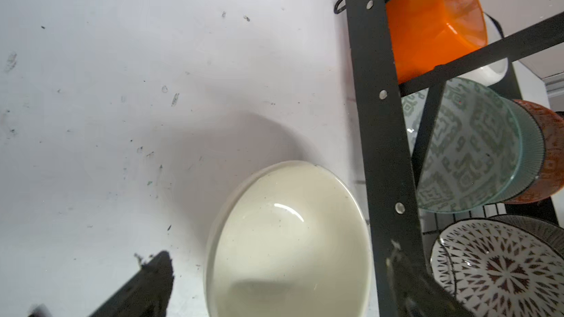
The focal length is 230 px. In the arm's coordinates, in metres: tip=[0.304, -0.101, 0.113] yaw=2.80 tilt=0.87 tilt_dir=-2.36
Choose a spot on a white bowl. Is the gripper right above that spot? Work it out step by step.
White bowl: at (286, 248)
Going straight down, the gripper lands at: (218, 235)
Error right in the image ~ 0.058 m
Error up in the image ~ -0.013 m
Image right, in the arm's axes = (cos(yaw), sin(yaw)) = (cos(2.80), sin(2.80)) = (-0.942, 0.335)
Image up, in the arm's axes = (-sin(yaw), cos(yaw)) = (-0.335, -0.942)
Move = error right * image right + error up * image up = 0.058 * (-0.942, 0.335) + (-0.013) * (-0.335, -0.942) = (-0.050, 0.032) m
New position = tip + move = (0.304, -0.101) + (-0.050, 0.032) = (0.254, -0.069) m
Length of the move = sqrt((-0.050)**2 + 0.032**2) = 0.059 m
Lined up (within 0.02 m)? 0.059 >= 0.02, so no
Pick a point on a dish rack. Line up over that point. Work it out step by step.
Dish rack: at (375, 107)
Going straight down, the gripper lands at: (218, 235)
Error right in the image ~ 0.132 m
Error up in the image ~ 0.105 m
Image right, in the arm's axes = (cos(yaw), sin(yaw)) = (cos(2.80), sin(2.80)) = (-0.942, 0.335)
Image up, in the arm's axes = (-sin(yaw), cos(yaw)) = (-0.335, -0.942)
Move = error right * image right + error up * image up = 0.132 * (-0.942, 0.335) + 0.105 * (-0.335, -0.942) = (-0.160, -0.055) m
New position = tip + move = (0.304, -0.101) + (-0.160, -0.055) = (0.144, -0.156) m
Length of the move = sqrt((-0.160)**2 + (-0.055)**2) = 0.169 m
Lined up before moving (within 0.02 m)? 0.169 >= 0.02, so no
